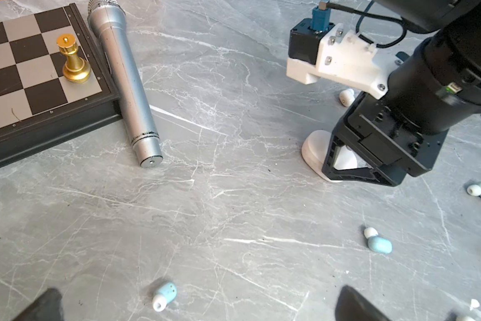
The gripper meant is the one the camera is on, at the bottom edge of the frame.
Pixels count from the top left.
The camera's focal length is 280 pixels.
> Tool tip moves 5cm along its heading. Still short of the light blue earbud afterwards? (yes/no)
Yes.
> How far should you strafe to line up with the light blue earbud (centimeters)? Just the number. Use signs: + is right.
-2.8
